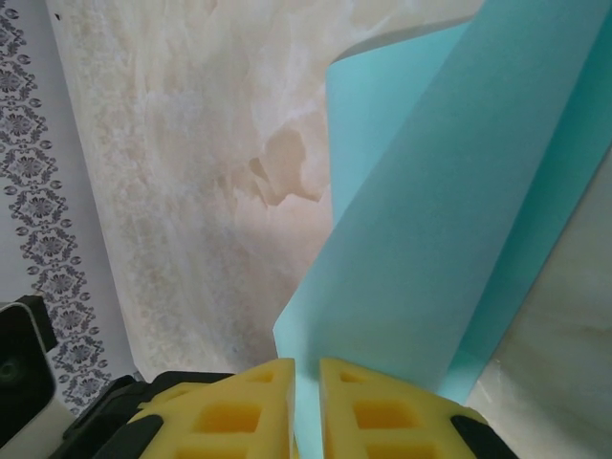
point (495, 51) ↔ the paper at (449, 220) distance: 3.4 cm
point (99, 245) ↔ the table at (191, 191) distance: 44.5 cm
point (68, 357) ↔ point (487, 159) distance: 68.0 cm
point (403, 336) ↔ point (397, 283) distance: 1.4 cm
front-most of the paper at (449, 220), the table at (191, 191): the paper
